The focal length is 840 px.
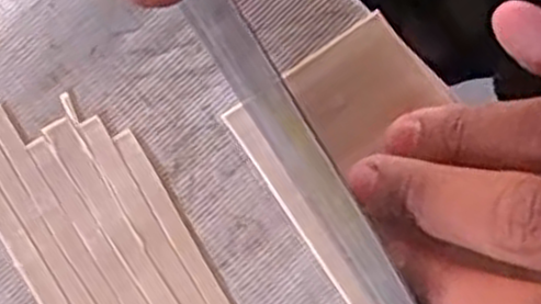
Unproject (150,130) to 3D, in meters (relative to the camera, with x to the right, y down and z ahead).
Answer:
(-0.033, -0.006, 0.232)

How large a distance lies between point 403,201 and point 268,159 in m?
0.041

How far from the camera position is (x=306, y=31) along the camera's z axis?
0.795ft

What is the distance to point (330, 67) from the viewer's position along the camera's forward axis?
240 millimetres

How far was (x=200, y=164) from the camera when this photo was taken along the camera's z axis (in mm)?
232

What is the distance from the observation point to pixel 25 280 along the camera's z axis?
0.220 meters

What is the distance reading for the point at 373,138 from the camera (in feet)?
0.773

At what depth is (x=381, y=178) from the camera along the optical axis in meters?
0.220

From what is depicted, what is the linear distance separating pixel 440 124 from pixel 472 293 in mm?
48

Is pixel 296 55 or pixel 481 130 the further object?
pixel 296 55

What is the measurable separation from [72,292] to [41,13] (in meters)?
0.079

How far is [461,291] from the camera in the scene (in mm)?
199

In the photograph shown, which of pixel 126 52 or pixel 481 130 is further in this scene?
pixel 126 52

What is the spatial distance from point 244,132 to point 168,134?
2.1cm

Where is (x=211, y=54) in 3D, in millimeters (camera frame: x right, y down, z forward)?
(-17, -28, 239)

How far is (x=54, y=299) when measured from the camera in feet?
0.718

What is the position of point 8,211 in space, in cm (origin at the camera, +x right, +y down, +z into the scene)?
(-7.2, 1.6, 22.4)

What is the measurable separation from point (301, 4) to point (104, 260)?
91 millimetres

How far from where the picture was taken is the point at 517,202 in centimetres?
19.1

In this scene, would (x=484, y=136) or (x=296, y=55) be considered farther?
(x=296, y=55)

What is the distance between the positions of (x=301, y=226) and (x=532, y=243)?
6.4cm
